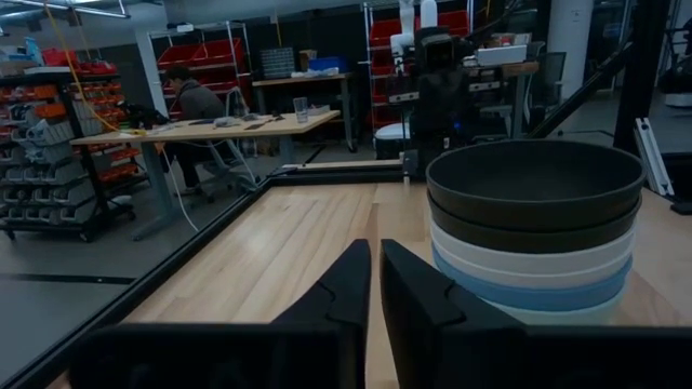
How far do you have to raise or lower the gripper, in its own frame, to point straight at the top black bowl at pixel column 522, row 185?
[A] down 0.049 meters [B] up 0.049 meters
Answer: A
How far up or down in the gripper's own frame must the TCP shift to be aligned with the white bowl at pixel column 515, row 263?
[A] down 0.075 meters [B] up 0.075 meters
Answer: A
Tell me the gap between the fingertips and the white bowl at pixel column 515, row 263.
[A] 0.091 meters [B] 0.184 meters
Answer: B
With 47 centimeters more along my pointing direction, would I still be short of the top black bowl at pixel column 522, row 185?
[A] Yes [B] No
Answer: B
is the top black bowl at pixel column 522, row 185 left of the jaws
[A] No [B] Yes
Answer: A
